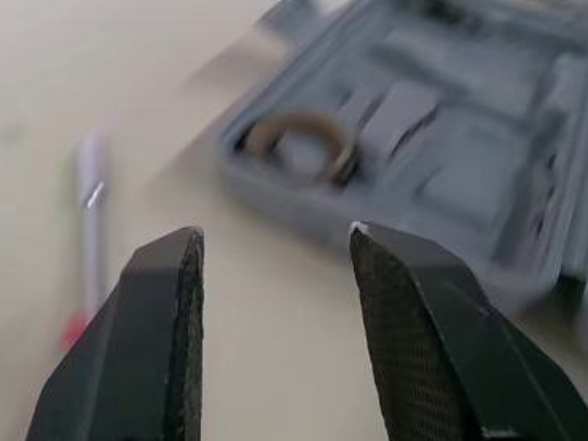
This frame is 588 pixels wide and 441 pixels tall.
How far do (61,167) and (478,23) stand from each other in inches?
9.13

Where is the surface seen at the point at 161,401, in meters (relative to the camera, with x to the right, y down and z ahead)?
(-0.013, 0.017, 0.060)

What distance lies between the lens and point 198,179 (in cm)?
24.6

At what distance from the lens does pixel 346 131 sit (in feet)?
0.80

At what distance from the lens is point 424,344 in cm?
7.4

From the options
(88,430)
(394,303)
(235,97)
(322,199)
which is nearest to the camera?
(88,430)

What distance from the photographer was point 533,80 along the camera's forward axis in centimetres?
30.9

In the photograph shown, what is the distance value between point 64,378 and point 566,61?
30.8 centimetres

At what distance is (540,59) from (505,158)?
0.304 feet

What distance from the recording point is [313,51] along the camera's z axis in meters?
0.29

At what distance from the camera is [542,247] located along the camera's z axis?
21.7 centimetres

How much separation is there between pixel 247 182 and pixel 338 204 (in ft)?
0.11

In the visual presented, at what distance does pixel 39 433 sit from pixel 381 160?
207 millimetres

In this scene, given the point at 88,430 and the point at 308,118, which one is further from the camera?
the point at 308,118

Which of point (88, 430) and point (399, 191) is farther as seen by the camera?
point (399, 191)

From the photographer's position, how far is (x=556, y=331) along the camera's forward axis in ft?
0.69

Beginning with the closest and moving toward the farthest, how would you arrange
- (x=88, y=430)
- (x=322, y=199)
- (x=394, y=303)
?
(x=88, y=430)
(x=394, y=303)
(x=322, y=199)

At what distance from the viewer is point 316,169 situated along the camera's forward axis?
24.0cm

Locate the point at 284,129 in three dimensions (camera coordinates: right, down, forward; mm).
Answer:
(-4, -35, 245)

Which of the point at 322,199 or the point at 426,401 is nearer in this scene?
the point at 426,401

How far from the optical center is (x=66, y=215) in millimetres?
221

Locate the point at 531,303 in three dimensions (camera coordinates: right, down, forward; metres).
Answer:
(0.073, 0.025, 0.209)

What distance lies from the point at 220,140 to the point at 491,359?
0.18 meters
